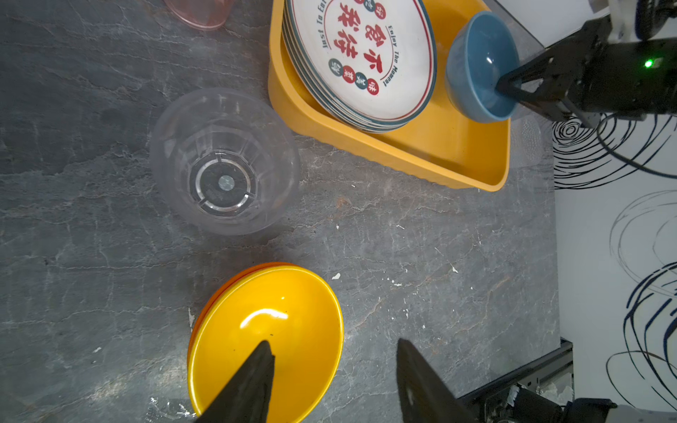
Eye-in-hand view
Taking the blue-grey bowl at 483,53 as the fixed target, in which direction, right or left, must the top plate at 365,43 travel within the frame?
(A) right
(B) left
Answer:
A
What should the robot do to move the top plate at 365,43 to where the yellow bowl at 280,306 is? Give the distances along the camera's left/right, up/down and forward/back.
(A) left by 8 cm, up by 27 cm, back by 6 cm
(B) right by 8 cm, down by 27 cm, back by 6 cm
(C) left by 8 cm, down by 27 cm, back by 6 cm
(D) right by 8 cm, up by 27 cm, back by 6 cm
Answer:
C
If the gripper moves 20 cm forward, will its fingertips overshoot the blue-grey bowl at 483,53?
(A) Yes
(B) No
Answer:
B
in the picture, is the blue-grey bowl at 483,53 down or up relative to the yellow bowl at 280,306?
(A) down
(B) up
Answer:
B
